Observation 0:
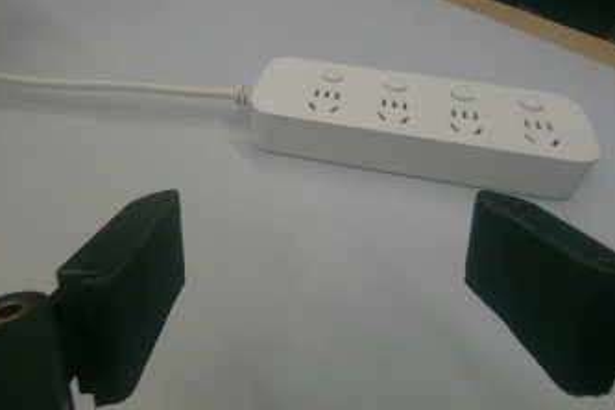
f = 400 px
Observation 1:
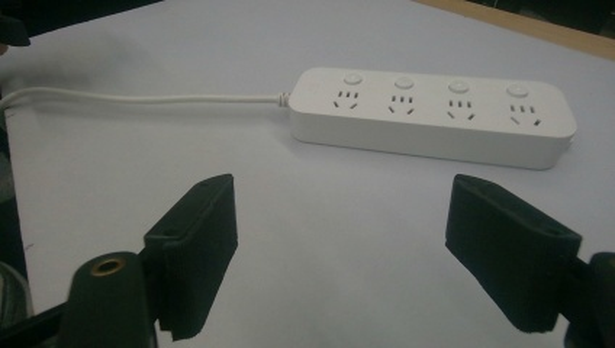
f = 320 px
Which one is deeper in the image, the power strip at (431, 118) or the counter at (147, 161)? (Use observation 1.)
the counter

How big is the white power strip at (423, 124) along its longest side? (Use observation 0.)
around 19.7 centimetres

